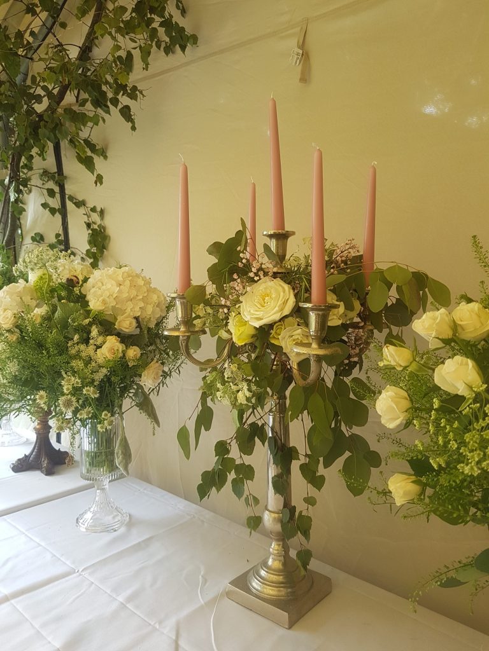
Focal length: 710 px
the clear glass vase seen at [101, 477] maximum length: 0.23 meters
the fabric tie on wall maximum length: 0.12 meters
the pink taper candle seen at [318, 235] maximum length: 0.21 meters
